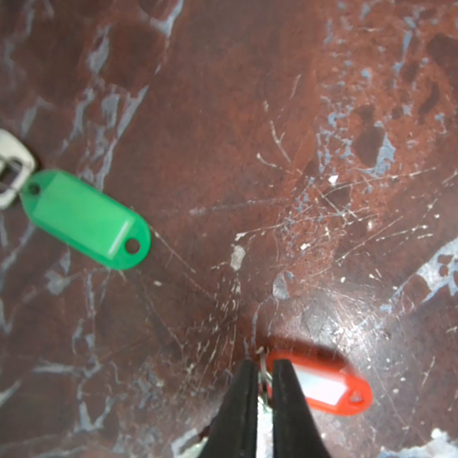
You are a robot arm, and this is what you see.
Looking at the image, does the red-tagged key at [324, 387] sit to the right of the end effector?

yes

